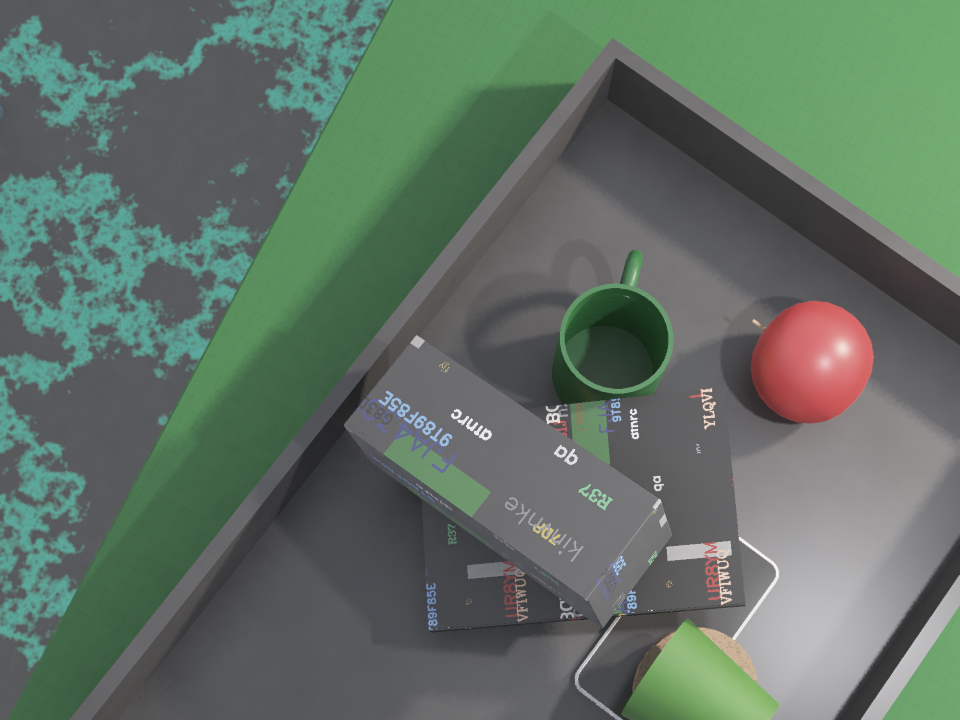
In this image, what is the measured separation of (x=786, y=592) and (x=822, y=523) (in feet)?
0.18

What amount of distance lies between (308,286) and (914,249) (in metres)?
0.41

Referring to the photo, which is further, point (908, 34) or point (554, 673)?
point (908, 34)

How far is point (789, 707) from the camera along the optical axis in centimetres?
114.3

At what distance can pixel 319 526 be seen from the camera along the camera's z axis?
116.8 centimetres

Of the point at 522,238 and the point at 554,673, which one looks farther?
the point at 522,238

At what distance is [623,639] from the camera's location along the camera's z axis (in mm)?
1144

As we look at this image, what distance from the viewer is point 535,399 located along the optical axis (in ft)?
3.91

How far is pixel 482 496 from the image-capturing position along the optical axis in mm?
1032

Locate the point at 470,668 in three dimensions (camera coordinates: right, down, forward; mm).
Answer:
(-6, 204, 1146)

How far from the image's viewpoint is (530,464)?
1034 millimetres

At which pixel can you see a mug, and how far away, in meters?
(612,342), 1.198 meters

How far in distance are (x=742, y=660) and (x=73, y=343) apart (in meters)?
1.17

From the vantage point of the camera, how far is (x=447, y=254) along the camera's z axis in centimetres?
114.1

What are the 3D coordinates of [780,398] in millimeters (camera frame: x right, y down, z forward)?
(197, 25, 1136)

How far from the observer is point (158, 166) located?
2131 millimetres

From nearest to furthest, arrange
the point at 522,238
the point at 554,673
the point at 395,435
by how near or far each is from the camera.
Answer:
the point at 395,435 < the point at 554,673 < the point at 522,238

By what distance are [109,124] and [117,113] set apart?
0.056 feet
